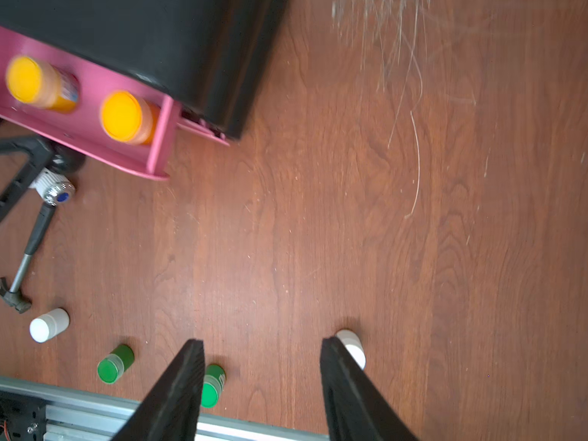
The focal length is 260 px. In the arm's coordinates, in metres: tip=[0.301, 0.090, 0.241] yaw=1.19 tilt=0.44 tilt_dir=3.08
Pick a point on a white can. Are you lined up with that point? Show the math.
White can: at (49, 324)
Going straight down, the gripper lands at: (294, 242)
Error right in the image: about -0.347 m
Error up in the image: about -0.117 m
Image right, in the arm's axes = (cos(yaw), sin(yaw)) = (cos(1.19), sin(1.19)) = (0.372, 0.928)
Image up, in the arm's axes = (-sin(yaw), cos(yaw)) = (-0.928, 0.372)
Move = error right * image right + error up * image up = -0.347 * (0.372, 0.928) + (-0.117) * (-0.928, 0.372) = (-0.021, -0.366) m
New position = tip + move = (0.301, 0.090) + (-0.021, -0.366) = (0.280, -0.276) m
Distance to move = sqrt((-0.021)^2 + (-0.366)^2) = 0.367 m
Lined up (within 0.02 m)? 0.367 >= 0.02, so no
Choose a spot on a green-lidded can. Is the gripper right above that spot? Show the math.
Green-lidded can: at (115, 363)
Going straight down, the gripper lands at: (294, 242)
Error right in the image: about -0.241 m
Error up in the image: about -0.159 m
Image right, in the arm's axes = (cos(yaw), sin(yaw)) = (cos(1.19), sin(1.19)) = (0.372, 0.928)
Image up, in the arm's axes = (-sin(yaw), cos(yaw)) = (-0.928, 0.372)
Move = error right * image right + error up * image up = -0.241 * (0.372, 0.928) + (-0.159) * (-0.928, 0.372) = (0.058, -0.283) m
New position = tip + move = (0.301, 0.090) + (0.058, -0.283) = (0.359, -0.193) m
Distance to move = sqrt(0.058^2 + (-0.283)^2) = 0.289 m
Lined up (within 0.02 m)? 0.289 >= 0.02, so no
